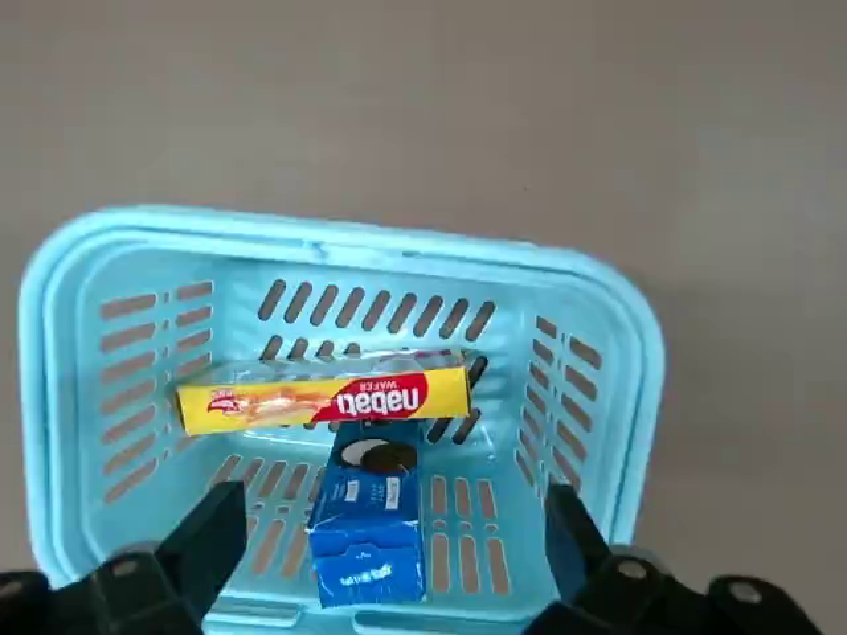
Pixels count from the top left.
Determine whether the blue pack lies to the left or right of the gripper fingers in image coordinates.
Left
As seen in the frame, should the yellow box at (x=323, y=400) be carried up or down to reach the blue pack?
Down
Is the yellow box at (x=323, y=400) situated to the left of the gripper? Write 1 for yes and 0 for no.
1
